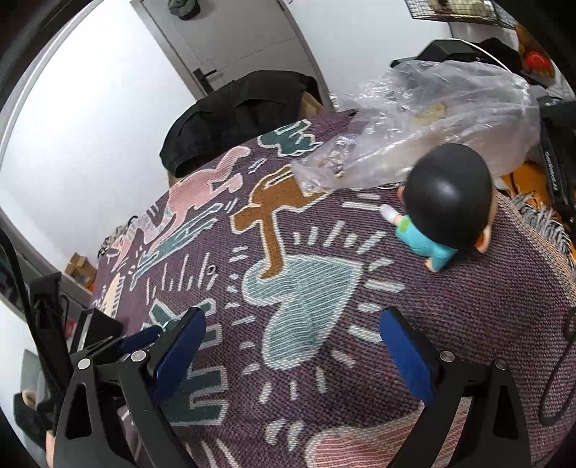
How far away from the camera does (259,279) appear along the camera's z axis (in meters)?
0.21

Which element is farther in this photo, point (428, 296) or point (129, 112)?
point (129, 112)

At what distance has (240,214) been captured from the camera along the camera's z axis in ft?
0.96

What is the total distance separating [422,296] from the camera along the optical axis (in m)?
0.13

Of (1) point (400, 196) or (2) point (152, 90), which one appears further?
(2) point (152, 90)

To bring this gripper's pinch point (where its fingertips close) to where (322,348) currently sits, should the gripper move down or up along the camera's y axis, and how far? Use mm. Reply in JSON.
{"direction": "down", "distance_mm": 35}

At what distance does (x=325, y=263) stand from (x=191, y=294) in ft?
0.53

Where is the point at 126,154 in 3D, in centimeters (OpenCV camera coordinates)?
(-129.4, -72.8, 126.8)

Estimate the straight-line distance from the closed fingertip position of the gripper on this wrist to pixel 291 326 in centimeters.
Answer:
4.5

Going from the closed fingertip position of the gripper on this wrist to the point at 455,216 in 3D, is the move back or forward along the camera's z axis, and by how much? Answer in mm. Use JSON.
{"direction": "back", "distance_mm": 39}

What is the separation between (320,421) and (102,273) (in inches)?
25.43

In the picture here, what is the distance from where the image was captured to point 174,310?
0.24 m

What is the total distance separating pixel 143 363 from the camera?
61 millimetres

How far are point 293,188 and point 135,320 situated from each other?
0.999 ft

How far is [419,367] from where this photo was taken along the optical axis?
0.06 meters

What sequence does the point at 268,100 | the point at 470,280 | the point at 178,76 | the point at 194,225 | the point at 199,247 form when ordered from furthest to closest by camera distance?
1. the point at 178,76
2. the point at 268,100
3. the point at 194,225
4. the point at 199,247
5. the point at 470,280

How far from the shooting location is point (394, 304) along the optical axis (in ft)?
0.47

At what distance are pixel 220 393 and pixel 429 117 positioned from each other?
311 millimetres

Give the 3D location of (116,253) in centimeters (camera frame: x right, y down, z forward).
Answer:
(-47.0, 1.5, 46.1)

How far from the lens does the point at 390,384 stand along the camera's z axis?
0.11m

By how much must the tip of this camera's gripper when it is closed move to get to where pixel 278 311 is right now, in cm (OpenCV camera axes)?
(-1.2, 1.7, 5.2)

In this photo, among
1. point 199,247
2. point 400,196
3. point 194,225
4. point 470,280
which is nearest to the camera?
point 470,280

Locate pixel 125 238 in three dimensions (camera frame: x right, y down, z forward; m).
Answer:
(-0.429, -0.024, 0.457)

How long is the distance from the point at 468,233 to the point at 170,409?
0.28 m

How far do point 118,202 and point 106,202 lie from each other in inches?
5.35

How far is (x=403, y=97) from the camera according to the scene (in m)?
0.20

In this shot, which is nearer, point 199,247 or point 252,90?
point 199,247
